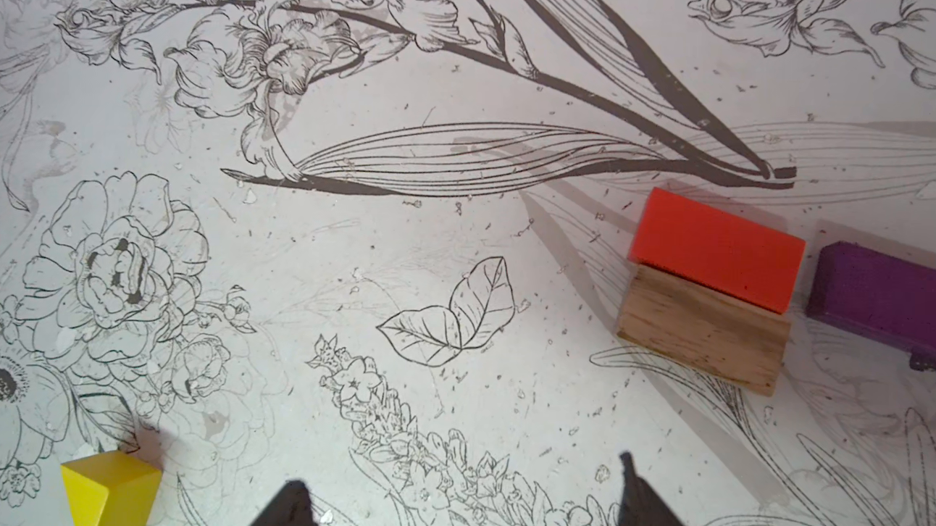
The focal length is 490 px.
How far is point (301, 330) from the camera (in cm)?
23.7
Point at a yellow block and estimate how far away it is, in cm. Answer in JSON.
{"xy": [109, 482], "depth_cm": 21.1}
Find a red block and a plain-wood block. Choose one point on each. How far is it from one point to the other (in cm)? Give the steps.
Red block: at (694, 241), depth ≈ 20.0 cm
Plain-wood block: at (703, 328), depth ≈ 19.3 cm
Gap across the image ≈ 3.2 cm
Depth gap = 20.0 - 19.3 = 0.7 cm
Total distance = √(gap across the image² + depth gap²) = √(3.2² + 0.7²) = 3.3 cm
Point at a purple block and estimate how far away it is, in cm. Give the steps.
Location: (916, 307)
Edge pixels: (900, 348), (925, 266)
Size in the image = √((925 - 900)² + (348 - 266)²) = 86 px
Real size ≈ 3.1 cm
Distance from the camera = focal length × real size / size in the image = 490 × 3.1 / 86 = 17.7 cm
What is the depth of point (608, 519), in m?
0.20
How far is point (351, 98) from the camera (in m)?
0.26
